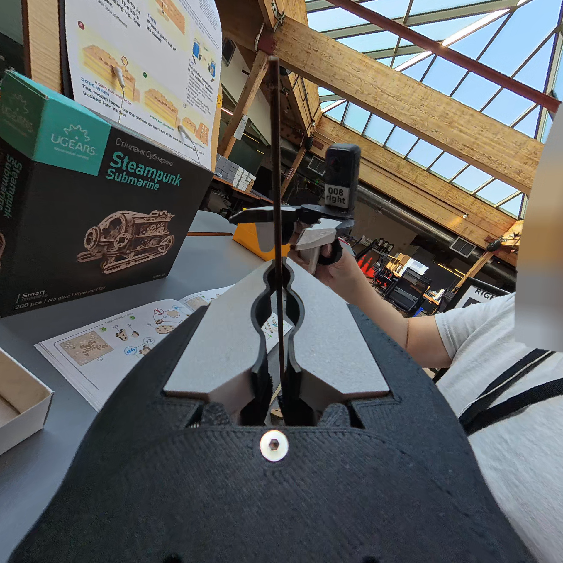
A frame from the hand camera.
Which of point [517, 24] and point [57, 188] is at the front, depth-wise?
a: point [517, 24]
b: point [57, 188]
-> b
Which of point [386, 366] and point [328, 206] is at the front, depth-wise?
a: point [328, 206]
b: point [386, 366]
-> b
Which of point [545, 485] and point [484, 365] is at the front, depth-wise?
a: point [545, 485]
b: point [484, 365]
-> a
Compute the depth of point [108, 333] in camera coordinates.
a: 11.8 cm
b: 6.3 cm
c: 22.1 cm
d: 3.3 cm
-> c
